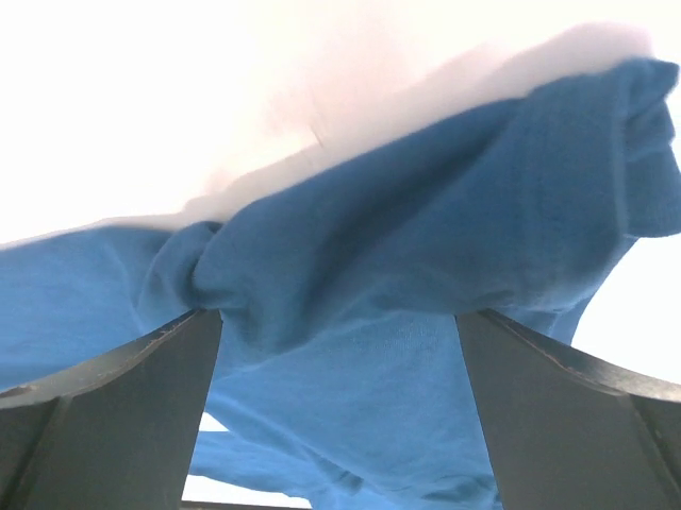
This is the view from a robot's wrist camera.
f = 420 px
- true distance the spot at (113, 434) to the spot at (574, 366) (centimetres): 9.2
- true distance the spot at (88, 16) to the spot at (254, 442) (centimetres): 23.1
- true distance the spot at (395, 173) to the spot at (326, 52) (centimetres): 3.5
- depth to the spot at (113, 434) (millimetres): 79
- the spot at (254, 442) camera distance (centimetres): 25.4
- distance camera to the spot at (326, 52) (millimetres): 94
